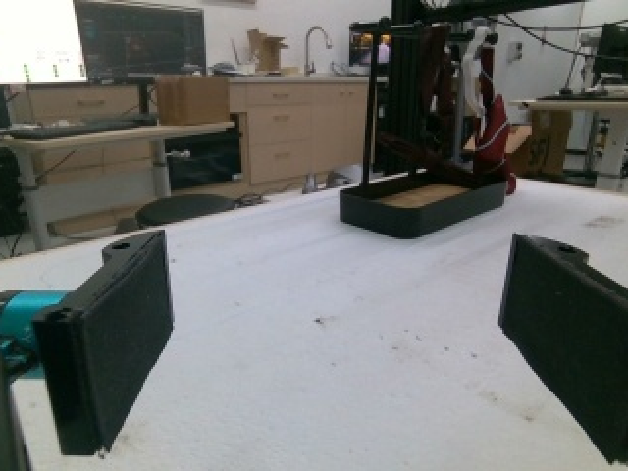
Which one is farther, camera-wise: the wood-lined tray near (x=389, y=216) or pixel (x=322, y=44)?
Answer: Pixel (x=322, y=44)
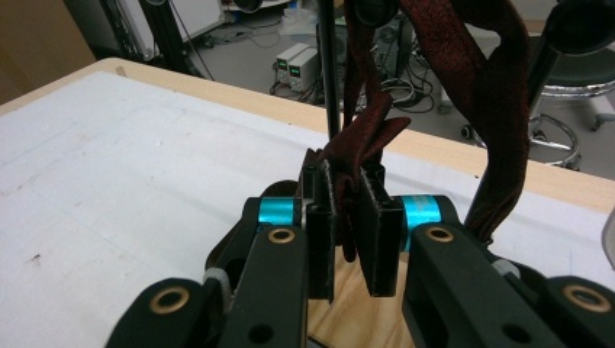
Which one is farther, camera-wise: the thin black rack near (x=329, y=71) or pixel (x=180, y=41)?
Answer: Pixel (x=180, y=41)
